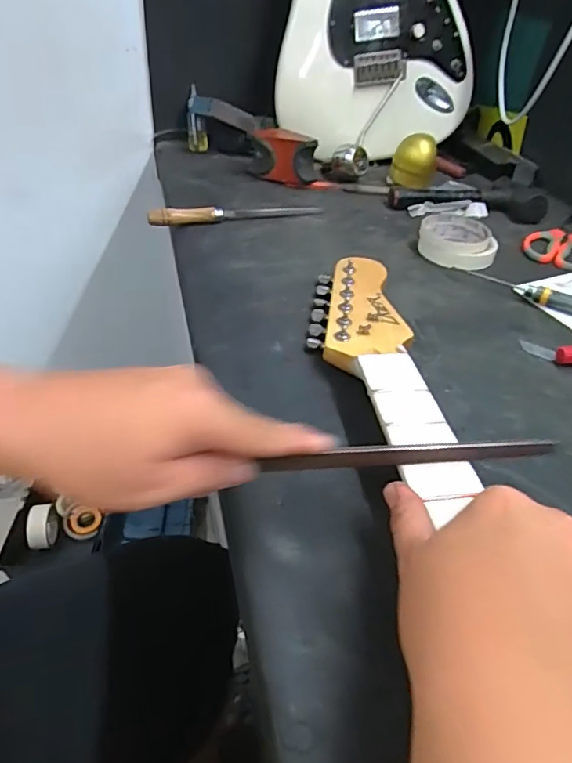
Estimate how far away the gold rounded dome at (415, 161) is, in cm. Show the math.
Edges: (415, 133), (415, 189)
Physical size: about 8.6 cm
Size in pixels = 189 - 133 = 56 px
Focal length: about 510 px
Depth = focal length * physical size / size in pixels = 510 * 8.6 / 56 = 78.3 cm
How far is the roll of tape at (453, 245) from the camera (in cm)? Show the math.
Edges: (418, 235), (498, 249)
Physical size: about 10.1 cm
Size in pixels = sqrt((498 - 418)^2 + (249 - 235)^2) = 81 px
Depth = focal length * physical size / size in pixels = 510 * 10.1 / 81 = 63.6 cm
